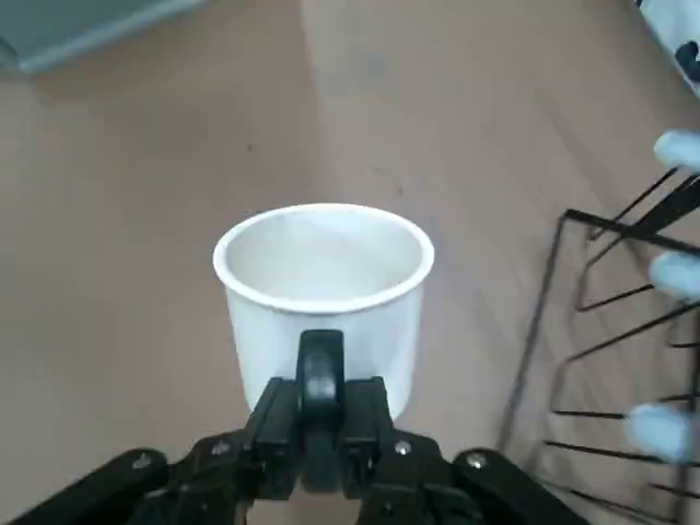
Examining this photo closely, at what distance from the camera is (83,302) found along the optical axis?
38.4 cm

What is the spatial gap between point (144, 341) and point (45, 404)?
94mm

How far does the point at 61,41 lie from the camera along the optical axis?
470 mm

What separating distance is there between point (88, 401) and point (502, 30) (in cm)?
55.5

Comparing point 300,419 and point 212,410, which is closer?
point 300,419

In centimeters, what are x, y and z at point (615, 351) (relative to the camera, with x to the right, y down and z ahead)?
(21.7, 7.0, 34.8)

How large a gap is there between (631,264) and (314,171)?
30.3 cm

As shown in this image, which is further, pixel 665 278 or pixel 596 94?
pixel 596 94

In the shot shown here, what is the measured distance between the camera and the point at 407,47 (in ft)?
1.523

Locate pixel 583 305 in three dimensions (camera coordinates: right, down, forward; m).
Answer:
(0.198, 0.033, 0.362)

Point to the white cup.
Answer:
[324,296]

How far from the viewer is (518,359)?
13.80 inches

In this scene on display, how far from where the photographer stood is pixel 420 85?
1.466ft

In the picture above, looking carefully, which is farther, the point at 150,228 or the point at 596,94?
the point at 596,94

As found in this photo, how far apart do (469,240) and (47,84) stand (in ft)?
1.610

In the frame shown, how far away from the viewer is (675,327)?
0.351m

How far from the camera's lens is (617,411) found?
33.2 cm

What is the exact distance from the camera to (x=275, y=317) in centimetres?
14.6
